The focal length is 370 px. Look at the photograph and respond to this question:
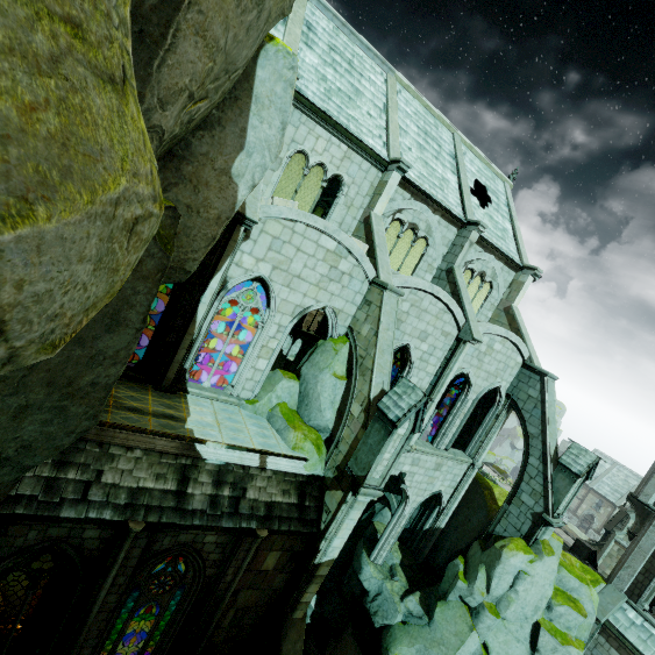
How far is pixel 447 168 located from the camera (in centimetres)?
2094

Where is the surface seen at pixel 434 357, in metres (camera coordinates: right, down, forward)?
(5.09, 1.41, 17.86)

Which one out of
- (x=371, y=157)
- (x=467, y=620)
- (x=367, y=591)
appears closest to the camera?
(x=371, y=157)

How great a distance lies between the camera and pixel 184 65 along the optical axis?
4858mm

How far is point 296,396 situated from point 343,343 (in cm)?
274

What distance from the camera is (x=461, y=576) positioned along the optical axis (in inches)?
720

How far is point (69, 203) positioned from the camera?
0.97m

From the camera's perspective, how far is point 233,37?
546cm

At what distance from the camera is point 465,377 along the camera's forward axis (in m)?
19.4

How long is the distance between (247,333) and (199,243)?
2119 cm

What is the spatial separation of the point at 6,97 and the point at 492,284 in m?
24.5

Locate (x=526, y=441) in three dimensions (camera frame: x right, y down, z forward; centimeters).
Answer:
(1023, 582, 1960)

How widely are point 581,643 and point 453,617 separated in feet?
18.1

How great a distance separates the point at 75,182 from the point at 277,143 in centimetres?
772

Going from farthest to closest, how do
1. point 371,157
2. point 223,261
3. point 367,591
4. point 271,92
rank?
1. point 367,591
2. point 371,157
3. point 223,261
4. point 271,92

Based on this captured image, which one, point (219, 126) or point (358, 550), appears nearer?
point (219, 126)

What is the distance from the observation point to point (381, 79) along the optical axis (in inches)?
754

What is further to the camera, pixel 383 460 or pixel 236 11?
pixel 383 460

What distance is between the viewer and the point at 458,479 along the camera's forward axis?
21772 millimetres

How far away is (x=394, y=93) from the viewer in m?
19.3

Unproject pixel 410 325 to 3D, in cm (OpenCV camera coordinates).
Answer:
(364, -13, 1647)

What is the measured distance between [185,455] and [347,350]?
22.2 ft
